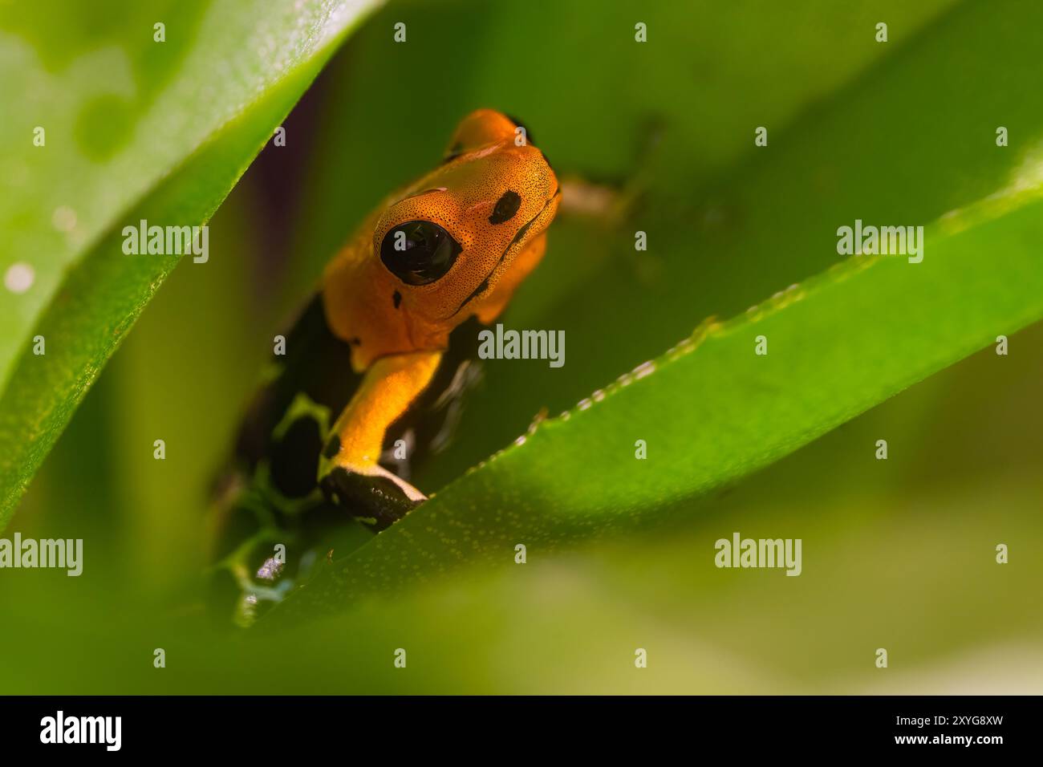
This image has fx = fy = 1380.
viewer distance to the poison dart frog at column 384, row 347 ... 5.1 centimetres
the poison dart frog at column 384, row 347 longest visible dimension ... 1.9 centimetres
